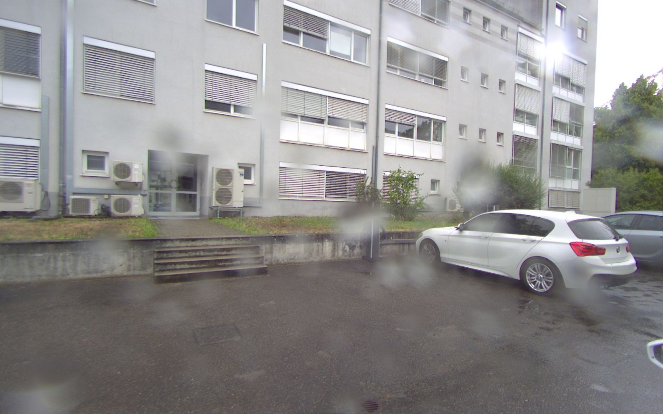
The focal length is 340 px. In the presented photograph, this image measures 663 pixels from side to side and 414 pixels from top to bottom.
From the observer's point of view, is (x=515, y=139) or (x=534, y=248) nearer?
(x=534, y=248)

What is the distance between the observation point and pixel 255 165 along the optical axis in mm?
12998

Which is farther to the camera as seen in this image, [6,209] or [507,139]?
[507,139]

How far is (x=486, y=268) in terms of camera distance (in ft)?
22.4

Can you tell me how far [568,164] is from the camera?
25342 millimetres

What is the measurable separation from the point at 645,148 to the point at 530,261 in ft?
110

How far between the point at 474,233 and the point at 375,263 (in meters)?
2.43

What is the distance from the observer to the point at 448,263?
823cm

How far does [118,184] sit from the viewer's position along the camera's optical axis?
10.7 m

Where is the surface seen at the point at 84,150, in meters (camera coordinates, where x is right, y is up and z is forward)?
(-7.60, 1.72, 10.37)

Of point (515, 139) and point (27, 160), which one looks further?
point (515, 139)

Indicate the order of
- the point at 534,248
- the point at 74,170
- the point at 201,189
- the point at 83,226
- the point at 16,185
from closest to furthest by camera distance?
1. the point at 534,248
2. the point at 83,226
3. the point at 16,185
4. the point at 74,170
5. the point at 201,189

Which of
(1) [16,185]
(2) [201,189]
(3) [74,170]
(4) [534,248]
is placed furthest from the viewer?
(2) [201,189]

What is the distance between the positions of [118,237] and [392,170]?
10.6m

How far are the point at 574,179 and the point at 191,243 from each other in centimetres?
2860

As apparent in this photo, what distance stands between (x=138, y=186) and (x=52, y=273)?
19.1 ft

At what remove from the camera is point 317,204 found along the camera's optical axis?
14412mm

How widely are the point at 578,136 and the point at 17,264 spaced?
31.9 metres

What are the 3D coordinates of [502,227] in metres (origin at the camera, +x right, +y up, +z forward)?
(3.25, -0.33, 6.57)

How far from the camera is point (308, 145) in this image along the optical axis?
555 inches

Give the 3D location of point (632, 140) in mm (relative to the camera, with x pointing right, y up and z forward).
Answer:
(28705, 6421, 32746)

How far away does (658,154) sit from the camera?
3090cm

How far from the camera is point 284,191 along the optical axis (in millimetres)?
13660
